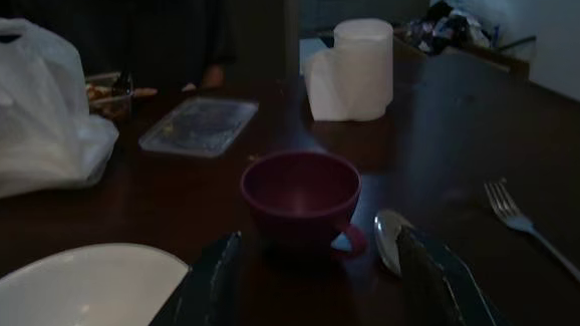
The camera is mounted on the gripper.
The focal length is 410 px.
Prompt: Hey, how wide's the purple bowl? I need it in centimetres. Return JSON.
Response: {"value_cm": 8}

